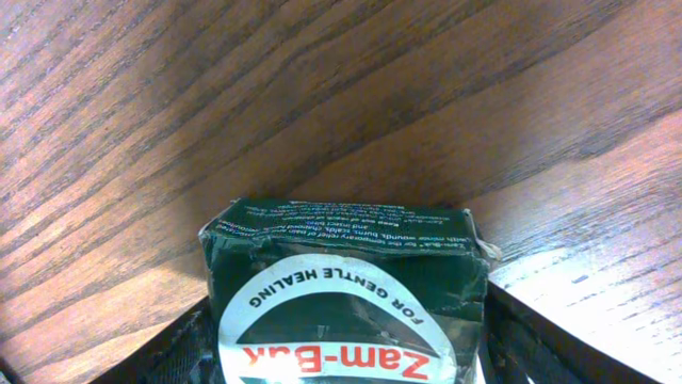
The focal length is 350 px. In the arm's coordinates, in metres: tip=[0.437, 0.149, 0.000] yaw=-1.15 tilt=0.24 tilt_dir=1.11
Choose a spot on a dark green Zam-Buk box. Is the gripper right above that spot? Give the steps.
Dark green Zam-Buk box: at (346, 282)
Going straight down, the gripper lands at: (337, 317)
Offset right in the picture ~ 0.005 m
Offset up in the picture ~ 0.021 m
Picture right, in the arm's axes = (cos(yaw), sin(yaw)) = (cos(-1.15), sin(-1.15)) = (0.408, -0.913)
Picture up, in the arm's axes = (-sin(yaw), cos(yaw)) = (0.913, 0.408)
Move = offset right * picture right + offset up * picture up = 0.005 * (0.408, -0.913) + 0.021 * (0.913, 0.408) = (0.021, 0.004) m
Goal = tip + move = (0.437, 0.149) + (0.021, 0.004) = (0.458, 0.153) m
Length of the move = sqrt(0.021**2 + 0.004**2) = 0.021 m
Lined up (within 0.02 m)? 0.021 >= 0.02, so no
